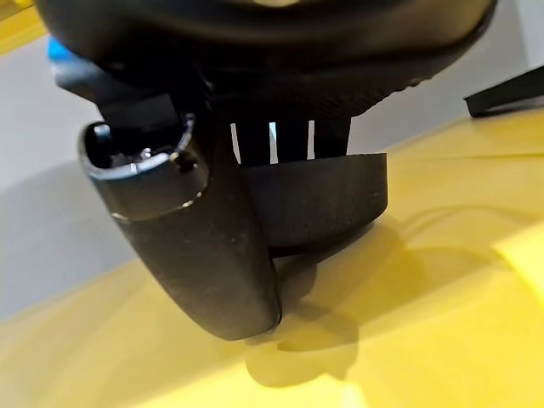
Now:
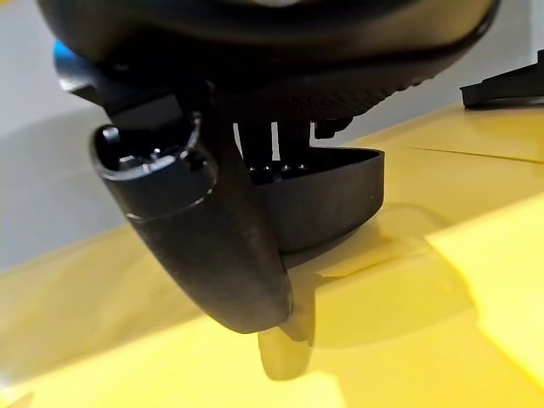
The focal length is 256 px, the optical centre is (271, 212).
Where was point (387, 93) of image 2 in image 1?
on the gripper
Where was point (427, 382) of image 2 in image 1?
out of view
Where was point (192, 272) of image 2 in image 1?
on the gripper
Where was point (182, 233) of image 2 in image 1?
on the gripper
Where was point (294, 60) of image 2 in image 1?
on the gripper
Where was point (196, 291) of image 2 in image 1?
on the gripper
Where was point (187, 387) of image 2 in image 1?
out of view
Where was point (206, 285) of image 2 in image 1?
on the gripper
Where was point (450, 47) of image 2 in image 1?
on the gripper
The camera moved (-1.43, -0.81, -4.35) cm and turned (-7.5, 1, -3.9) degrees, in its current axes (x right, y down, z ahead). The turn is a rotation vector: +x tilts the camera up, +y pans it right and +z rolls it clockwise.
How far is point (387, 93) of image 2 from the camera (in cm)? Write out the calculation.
In image 1: it moves with the camera, so can't triangulate
Estimated depth ≈ 6.2 cm
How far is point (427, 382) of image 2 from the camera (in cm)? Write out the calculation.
In image 1: out of view, so can't triangulate
Estimated depth ≈ 7.7 cm
